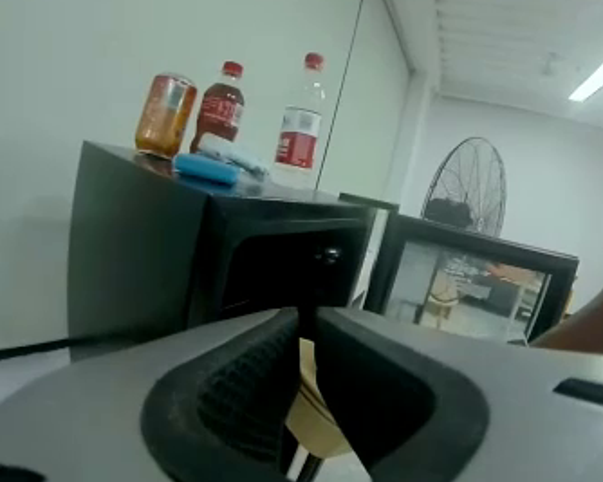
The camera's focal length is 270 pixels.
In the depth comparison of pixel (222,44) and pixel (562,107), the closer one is pixel (222,44).
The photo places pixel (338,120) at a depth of 152.5cm.
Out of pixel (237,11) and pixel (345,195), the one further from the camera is pixel (237,11).
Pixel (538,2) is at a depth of 120.5cm.
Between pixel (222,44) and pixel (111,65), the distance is 37.4cm.
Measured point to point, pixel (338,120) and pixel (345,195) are 122.6cm apart.
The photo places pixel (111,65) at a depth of 49.6cm.
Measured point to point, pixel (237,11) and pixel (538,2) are 249.5cm apart.
